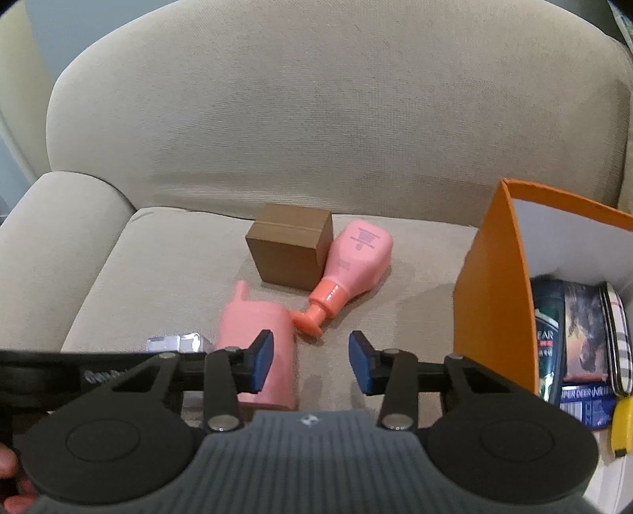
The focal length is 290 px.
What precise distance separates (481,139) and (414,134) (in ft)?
0.199

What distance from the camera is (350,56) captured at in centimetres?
19.2

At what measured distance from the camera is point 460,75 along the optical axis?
0.184 m

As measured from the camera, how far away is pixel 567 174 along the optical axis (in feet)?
0.655

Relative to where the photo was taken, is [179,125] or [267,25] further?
[179,125]

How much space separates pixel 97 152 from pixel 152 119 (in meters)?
0.111

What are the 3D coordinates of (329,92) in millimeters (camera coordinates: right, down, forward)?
(6, -148, 212)

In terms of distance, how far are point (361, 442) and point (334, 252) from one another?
6.92 inches

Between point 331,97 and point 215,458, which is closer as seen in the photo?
point 215,458

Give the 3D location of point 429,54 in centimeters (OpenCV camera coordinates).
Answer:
(8.6, -17.6, 18.0)

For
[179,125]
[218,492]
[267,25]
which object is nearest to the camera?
[218,492]

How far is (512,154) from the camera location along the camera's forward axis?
0.681 feet

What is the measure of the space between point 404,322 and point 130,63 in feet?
1.215

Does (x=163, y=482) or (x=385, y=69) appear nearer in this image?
(x=163, y=482)

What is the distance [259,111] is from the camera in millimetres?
228

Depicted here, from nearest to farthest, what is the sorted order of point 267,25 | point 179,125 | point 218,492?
1. point 218,492
2. point 267,25
3. point 179,125

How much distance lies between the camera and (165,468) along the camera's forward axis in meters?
0.040

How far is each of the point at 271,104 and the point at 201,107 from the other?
0.072m

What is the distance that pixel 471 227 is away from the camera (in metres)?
0.260

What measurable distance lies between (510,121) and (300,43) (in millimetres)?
191

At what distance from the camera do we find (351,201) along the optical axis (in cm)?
26.4

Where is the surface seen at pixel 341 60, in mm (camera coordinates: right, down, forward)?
(15, -172, 195)

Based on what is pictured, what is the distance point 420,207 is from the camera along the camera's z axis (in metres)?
0.256
